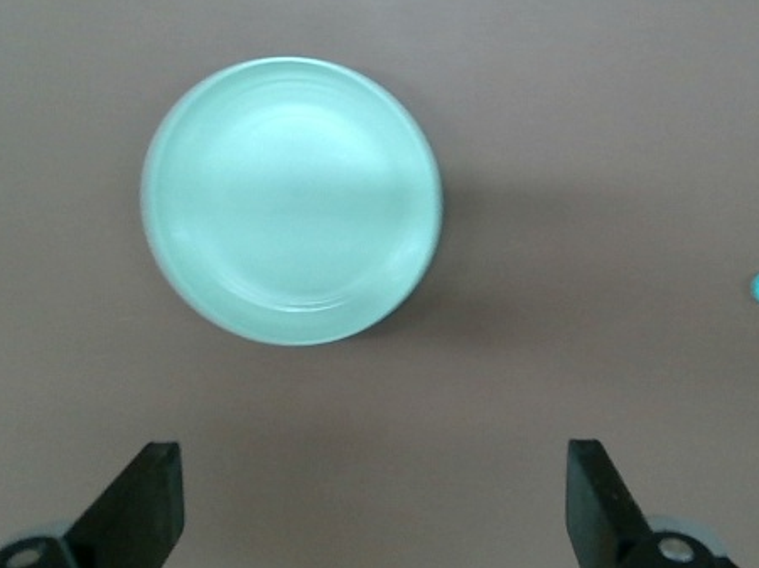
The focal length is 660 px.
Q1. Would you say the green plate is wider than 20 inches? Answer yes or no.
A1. no

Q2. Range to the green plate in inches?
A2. 18.0 inches

